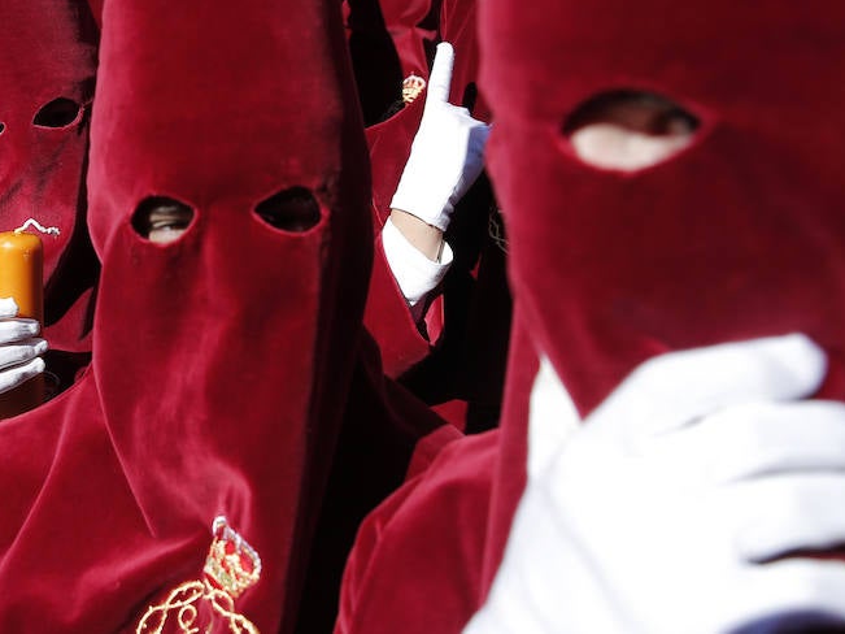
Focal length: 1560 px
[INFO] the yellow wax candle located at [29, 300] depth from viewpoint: 1314 millimetres
